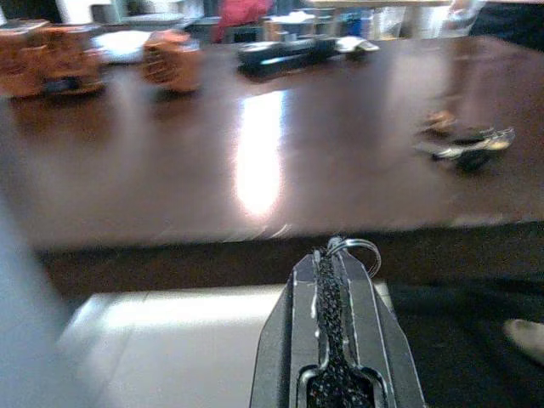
> Is the gap between the camera and the surface at x=216, y=129 smaller than 800 mm? Return a boolean.
True
> What's the camera depth reading for the surface at x=403, y=208?
258 mm.
> What's the z-distance of the surface at x=340, y=127 from the camera?
387 mm.
